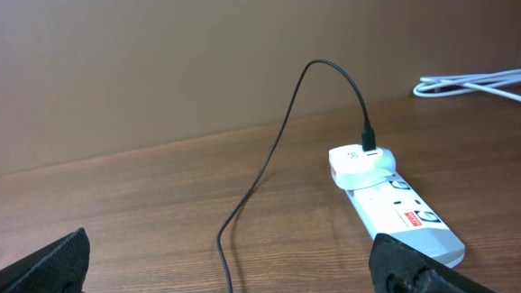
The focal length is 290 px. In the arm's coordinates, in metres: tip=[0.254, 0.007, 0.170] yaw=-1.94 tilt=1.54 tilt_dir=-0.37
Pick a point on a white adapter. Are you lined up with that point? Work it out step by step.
White adapter: at (361, 169)
Where the gripper would land if it went straight down: below the image
Gap right in the image ≈ 0.123 m
Gap up in the image ≈ 0.213 m
Image right, in the arm's axes = (cos(yaw), sin(yaw)) = (cos(-1.94), sin(-1.94)) = (-0.361, -0.933)
Image up, in the arm's axes = (-sin(yaw), cos(yaw)) = (0.933, -0.361)
Move = gap right * image right + gap up * image up = 0.123 * (-0.361, -0.933) + 0.213 * (0.933, -0.361) = (0.154, -0.192) m
Goal = tip + move = (0.254, 0.007) + (0.154, -0.192) = (0.408, -0.185) m
Distance to move = sqrt(0.154^2 + (-0.192)^2) = 0.246 m
Lined up (within 0.02 m)? 0.246 >= 0.02, so no
